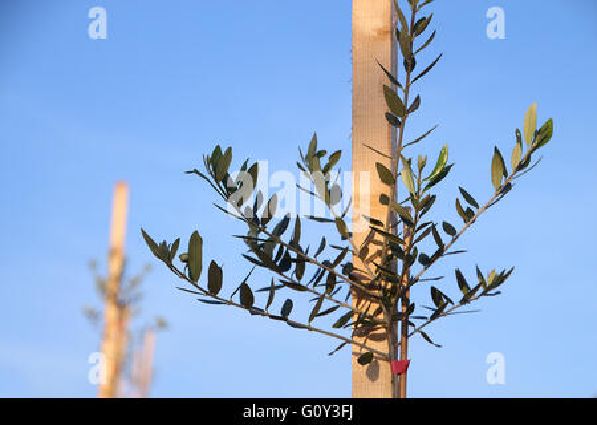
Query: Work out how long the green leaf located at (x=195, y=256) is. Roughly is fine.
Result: roughly 48 millimeters
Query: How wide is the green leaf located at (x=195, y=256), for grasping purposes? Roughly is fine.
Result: roughly 13 millimeters
